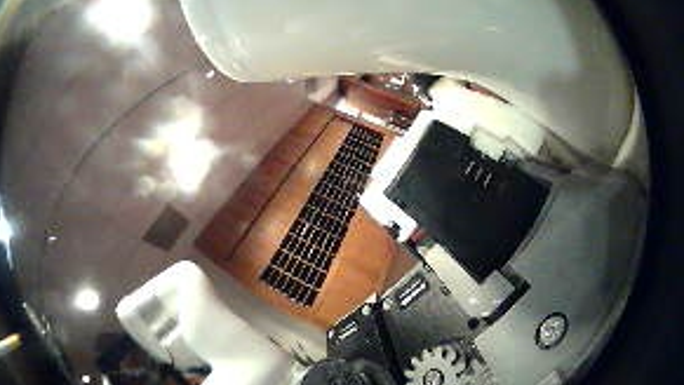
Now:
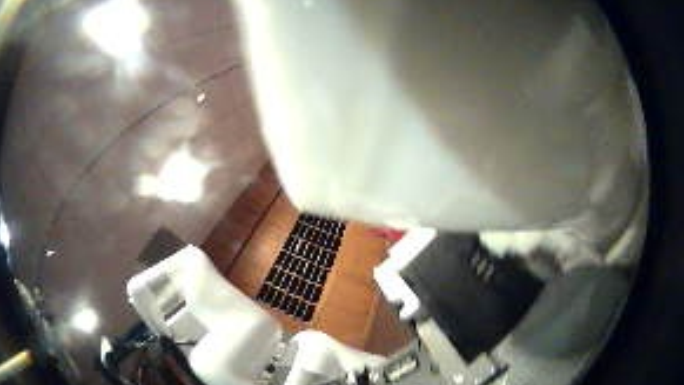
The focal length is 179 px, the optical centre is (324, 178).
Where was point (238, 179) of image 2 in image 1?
[246, 160]
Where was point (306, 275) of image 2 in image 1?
[311, 260]
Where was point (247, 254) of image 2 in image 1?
[253, 236]
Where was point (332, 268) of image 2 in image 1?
[337, 255]
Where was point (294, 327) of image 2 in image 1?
[295, 312]
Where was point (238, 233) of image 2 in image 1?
[244, 214]
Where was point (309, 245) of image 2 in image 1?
[315, 230]
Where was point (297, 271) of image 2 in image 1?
[302, 255]
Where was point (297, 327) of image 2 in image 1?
[298, 312]
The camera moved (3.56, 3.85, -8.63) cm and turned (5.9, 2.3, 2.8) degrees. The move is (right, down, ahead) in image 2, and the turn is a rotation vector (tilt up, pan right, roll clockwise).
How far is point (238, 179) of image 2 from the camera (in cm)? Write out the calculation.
In image 1: (246, 160)
Lens distortion: small
Corrected for the turn = (246, 160) rotated by (-5.9, -2.3, -2.8) degrees = (237, 182)
Shift in y = 182 - 179 = 3 px, too small to triangulate
Depth by eye ≈ 320.1 cm
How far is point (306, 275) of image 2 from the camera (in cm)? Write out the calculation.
In image 1: (311, 260)
Lens distortion: too large to triangulate
Depth by eye ≈ 271.6 cm
